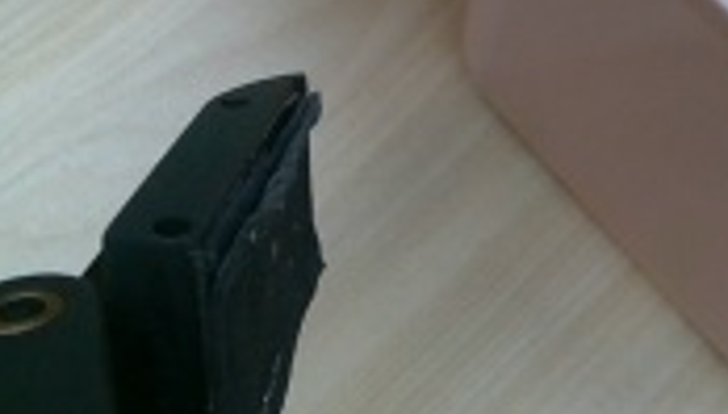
> Depth estimate for pixel 39,391, please.
About 0.064 metres.
> Given pixel 696,123 and pixel 148,156, return the one farther from the camera.
Probably pixel 148,156.
> What's the z-distance of pixel 60,290 from the camera?
0.073 metres or so.
> In this picture, how far from the camera is pixel 650,324?
Its depth is about 0.237 metres.
> Along the viewing direction, how far away is pixel 479,227?
About 0.243 metres.
> Estimate how far pixel 60,290 lies from pixel 650,324 in the physical scene.
About 0.193 metres.
> Checking: how far is pixel 382,81 from my camera right now?
Close to 0.252 metres.
